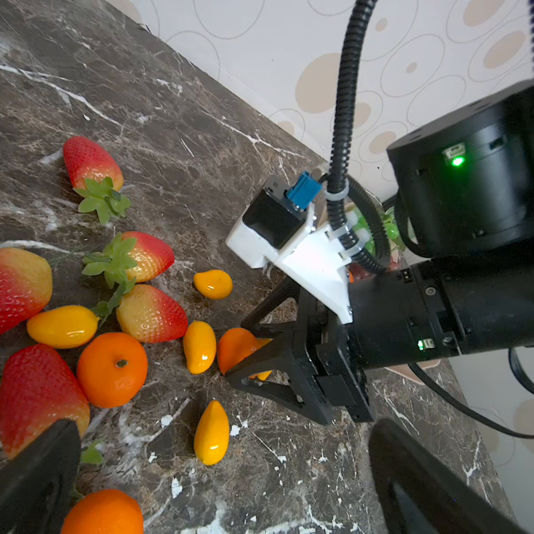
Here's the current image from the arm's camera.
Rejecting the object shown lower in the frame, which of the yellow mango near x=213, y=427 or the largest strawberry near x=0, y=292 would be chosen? the largest strawberry
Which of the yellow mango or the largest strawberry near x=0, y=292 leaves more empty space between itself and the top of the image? the yellow mango
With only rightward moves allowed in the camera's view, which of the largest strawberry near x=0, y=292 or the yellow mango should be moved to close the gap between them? the largest strawberry
